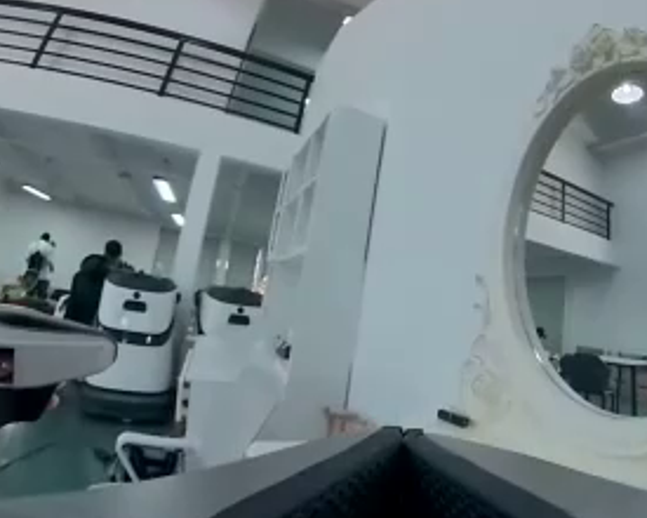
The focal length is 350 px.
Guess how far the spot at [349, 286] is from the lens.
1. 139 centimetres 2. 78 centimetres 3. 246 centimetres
1
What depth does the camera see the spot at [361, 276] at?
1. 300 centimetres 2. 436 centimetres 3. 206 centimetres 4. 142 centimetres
4
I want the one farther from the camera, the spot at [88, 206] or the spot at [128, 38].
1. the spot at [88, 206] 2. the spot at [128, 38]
1
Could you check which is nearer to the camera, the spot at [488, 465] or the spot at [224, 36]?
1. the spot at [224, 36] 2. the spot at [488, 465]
2
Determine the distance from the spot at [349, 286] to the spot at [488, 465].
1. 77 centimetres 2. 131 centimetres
2
